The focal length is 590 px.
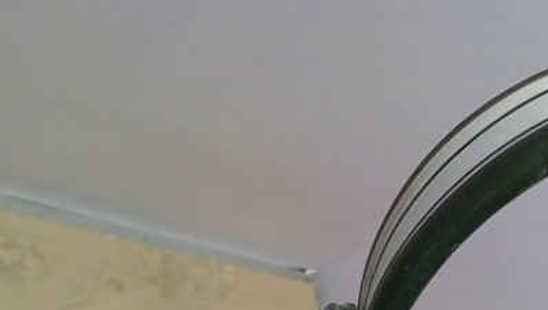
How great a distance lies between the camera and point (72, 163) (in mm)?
747

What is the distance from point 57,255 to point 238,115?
0.281 meters

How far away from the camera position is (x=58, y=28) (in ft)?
1.904

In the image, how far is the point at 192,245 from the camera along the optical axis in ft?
3.073

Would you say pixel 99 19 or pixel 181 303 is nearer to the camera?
pixel 99 19

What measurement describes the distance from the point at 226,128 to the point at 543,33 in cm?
38.7

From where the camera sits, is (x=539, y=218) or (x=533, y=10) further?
(x=539, y=218)

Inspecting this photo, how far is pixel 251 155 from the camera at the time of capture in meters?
0.781

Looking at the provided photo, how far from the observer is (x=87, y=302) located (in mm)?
764

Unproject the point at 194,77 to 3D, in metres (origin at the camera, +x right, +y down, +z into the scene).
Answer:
(-0.077, -0.078, 0.652)

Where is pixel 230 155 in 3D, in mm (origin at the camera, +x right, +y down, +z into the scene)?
(-50, 2, 775)

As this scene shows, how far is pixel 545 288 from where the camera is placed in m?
0.826

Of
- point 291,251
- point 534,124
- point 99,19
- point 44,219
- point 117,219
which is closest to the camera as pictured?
point 534,124

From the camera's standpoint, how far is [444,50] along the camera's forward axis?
0.658 meters

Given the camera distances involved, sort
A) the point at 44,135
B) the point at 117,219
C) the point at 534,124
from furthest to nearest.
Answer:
the point at 117,219 → the point at 44,135 → the point at 534,124

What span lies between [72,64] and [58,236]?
26.2 centimetres

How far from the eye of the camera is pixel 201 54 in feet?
2.053

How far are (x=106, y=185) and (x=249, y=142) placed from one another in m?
0.187

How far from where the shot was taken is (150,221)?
2.894 feet

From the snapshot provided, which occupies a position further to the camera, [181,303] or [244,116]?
[181,303]

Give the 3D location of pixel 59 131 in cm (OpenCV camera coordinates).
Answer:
(-22.1, -2.2, 69.7)

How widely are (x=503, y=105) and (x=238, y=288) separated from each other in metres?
0.883

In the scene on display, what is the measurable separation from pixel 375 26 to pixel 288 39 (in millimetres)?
89
